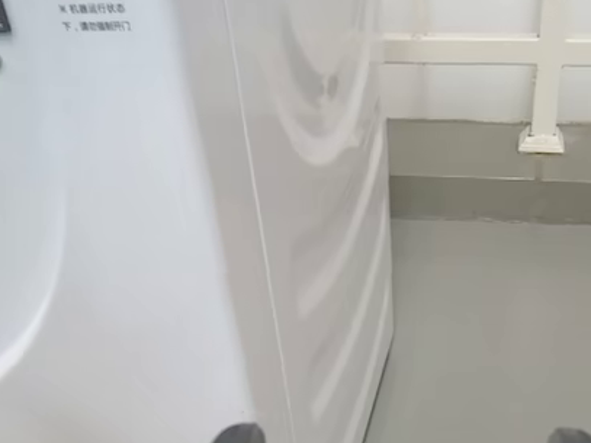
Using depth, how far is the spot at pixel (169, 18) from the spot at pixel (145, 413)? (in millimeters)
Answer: ~212 millimeters.
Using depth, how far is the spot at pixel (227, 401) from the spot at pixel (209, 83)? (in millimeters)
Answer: ~162 millimeters.
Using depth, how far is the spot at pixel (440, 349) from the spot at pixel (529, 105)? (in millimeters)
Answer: ~504 millimeters.
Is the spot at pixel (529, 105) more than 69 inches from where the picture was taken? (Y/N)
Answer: N.
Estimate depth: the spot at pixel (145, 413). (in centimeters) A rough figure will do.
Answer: ~39 centimeters.
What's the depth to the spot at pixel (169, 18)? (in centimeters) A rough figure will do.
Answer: ~29 centimeters.
